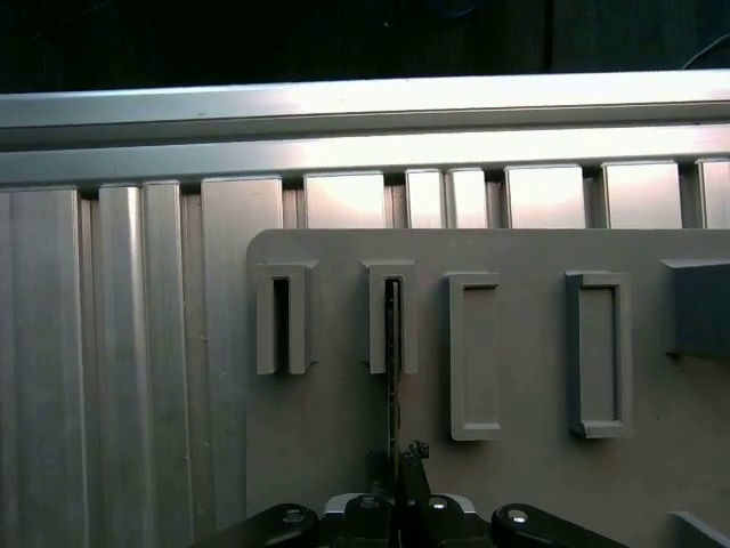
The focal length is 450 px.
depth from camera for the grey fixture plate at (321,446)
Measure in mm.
167mm.

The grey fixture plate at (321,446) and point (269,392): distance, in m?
0.028m.

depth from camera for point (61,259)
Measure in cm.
17.1cm.

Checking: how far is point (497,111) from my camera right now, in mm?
178mm.

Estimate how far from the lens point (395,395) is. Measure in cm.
15.5cm.

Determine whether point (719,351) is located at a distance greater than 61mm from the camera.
Yes.

